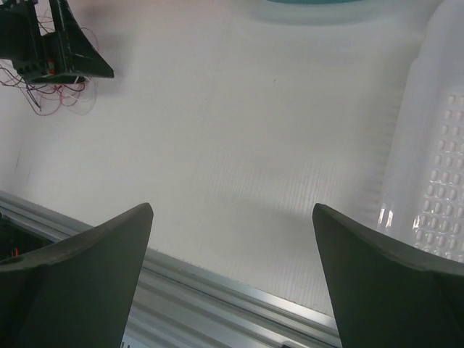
Prompt: how much left or right till im lined up with the glossy white perforated plastic basket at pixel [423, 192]
Round it.
Response: Right: 8 inches.

Prompt: Moving forward 8 inches along where it's aimed, does the hand stay short of the glossy white perforated plastic basket?
Response: No.

